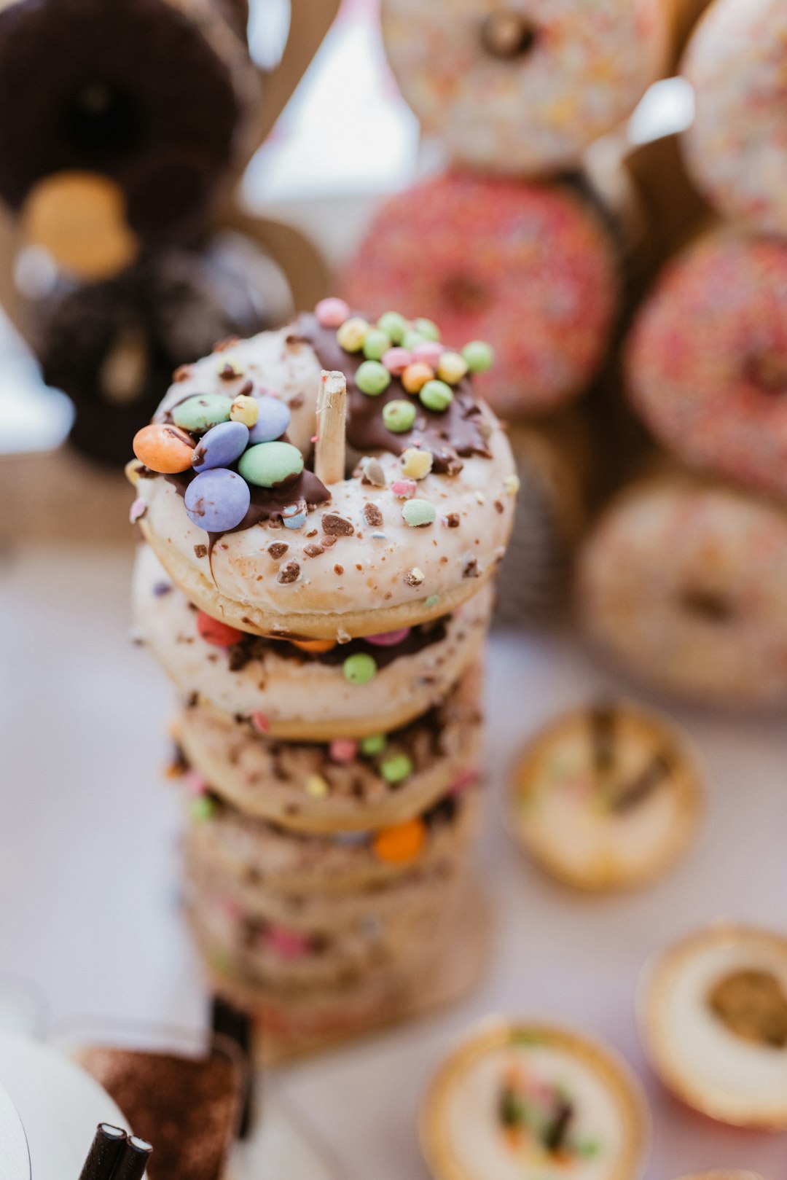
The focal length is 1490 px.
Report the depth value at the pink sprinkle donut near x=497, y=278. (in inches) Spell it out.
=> Seventeen inches
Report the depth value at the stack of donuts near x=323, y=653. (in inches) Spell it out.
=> Thirteen inches
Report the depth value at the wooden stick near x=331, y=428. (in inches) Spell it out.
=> Twelve inches
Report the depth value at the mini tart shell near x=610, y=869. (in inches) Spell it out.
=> Eighteen inches
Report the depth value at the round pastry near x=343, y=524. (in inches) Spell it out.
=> Twelve inches
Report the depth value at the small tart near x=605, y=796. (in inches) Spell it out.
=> Nineteen inches
